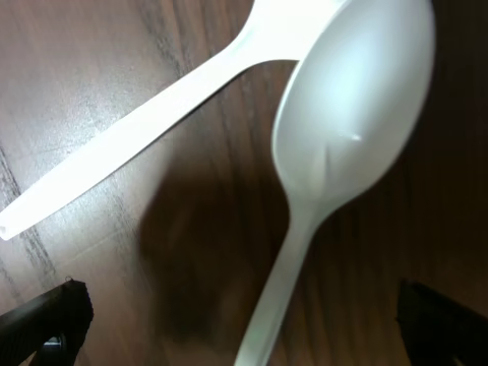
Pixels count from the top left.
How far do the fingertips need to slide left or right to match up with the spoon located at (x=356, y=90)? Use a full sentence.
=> The left/right gap between the gripper fingers and the spoon located at (x=356, y=90) measures 34 millimeters right.
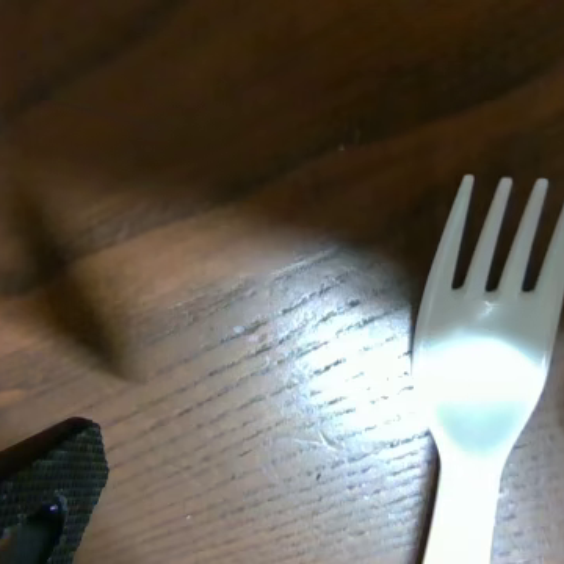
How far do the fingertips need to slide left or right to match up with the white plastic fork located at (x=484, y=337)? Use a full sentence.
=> The left/right gap between the gripper fingers and the white plastic fork located at (x=484, y=337) measures 27 millimeters right.
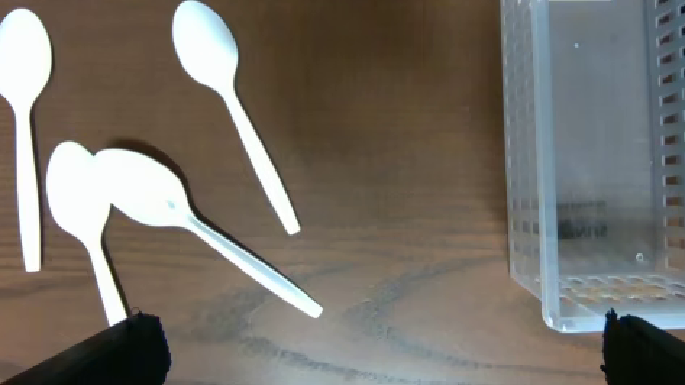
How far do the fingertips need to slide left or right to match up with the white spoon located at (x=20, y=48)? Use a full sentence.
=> The left/right gap between the gripper fingers and the white spoon located at (x=20, y=48) measures 230 millimeters left.
